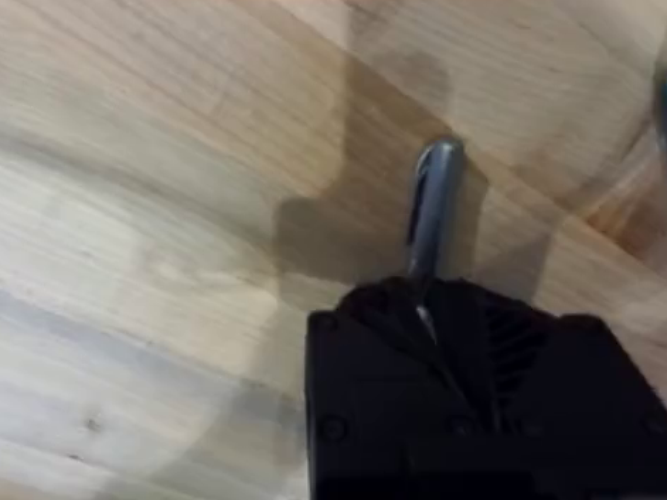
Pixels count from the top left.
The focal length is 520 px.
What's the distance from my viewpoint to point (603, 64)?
That's 16.9 cm.
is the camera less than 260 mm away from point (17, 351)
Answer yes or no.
Yes
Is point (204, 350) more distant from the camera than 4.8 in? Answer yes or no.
Yes
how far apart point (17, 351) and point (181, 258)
Close to 8.5 cm.
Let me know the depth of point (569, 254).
Estimated at 20.9 cm.
